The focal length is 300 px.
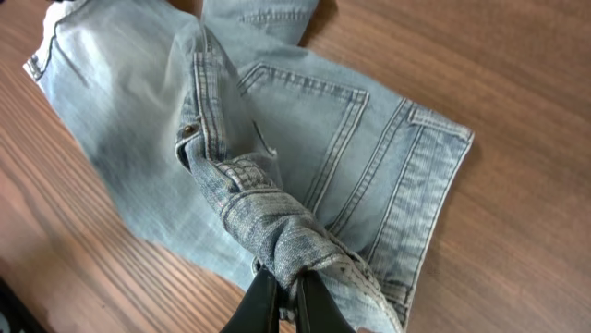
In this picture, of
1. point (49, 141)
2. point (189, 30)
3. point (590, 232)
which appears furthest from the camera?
point (49, 141)

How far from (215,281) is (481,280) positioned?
0.244 meters

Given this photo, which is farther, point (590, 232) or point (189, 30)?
point (189, 30)

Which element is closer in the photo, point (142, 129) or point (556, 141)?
point (556, 141)

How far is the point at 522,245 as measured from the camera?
238mm

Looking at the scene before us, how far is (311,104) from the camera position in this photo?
0.290 metres

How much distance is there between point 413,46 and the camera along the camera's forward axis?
0.895 ft

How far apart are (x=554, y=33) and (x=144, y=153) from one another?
0.395 m

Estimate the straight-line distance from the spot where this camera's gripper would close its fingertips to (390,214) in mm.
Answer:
188

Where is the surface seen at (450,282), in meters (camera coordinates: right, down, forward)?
(0.132, 0.098, 0.249)

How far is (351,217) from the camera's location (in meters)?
0.269

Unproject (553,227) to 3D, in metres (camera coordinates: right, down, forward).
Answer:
(0.205, 0.048, 0.234)

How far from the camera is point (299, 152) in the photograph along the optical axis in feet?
0.939

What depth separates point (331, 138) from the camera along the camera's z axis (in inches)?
11.08

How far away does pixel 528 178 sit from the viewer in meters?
0.241

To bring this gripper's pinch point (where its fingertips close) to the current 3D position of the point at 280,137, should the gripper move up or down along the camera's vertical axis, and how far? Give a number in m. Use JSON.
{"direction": "up", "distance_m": 0.062}

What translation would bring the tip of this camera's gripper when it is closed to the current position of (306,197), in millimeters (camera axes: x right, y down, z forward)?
(13, -5, 185)

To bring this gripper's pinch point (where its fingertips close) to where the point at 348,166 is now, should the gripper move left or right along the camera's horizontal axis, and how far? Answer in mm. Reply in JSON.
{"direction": "right", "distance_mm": 51}

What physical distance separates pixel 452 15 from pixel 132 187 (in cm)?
36.3

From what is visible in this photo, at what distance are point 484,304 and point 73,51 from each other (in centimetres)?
48.8

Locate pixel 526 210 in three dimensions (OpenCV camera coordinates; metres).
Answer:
(0.189, 0.036, 0.239)

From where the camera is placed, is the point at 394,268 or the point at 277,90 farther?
the point at 277,90

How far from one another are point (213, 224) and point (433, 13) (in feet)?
0.941

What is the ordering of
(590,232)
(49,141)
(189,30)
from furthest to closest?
1. (49,141)
2. (189,30)
3. (590,232)

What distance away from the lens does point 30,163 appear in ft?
1.285

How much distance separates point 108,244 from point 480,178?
39.4cm

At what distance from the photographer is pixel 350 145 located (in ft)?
0.908
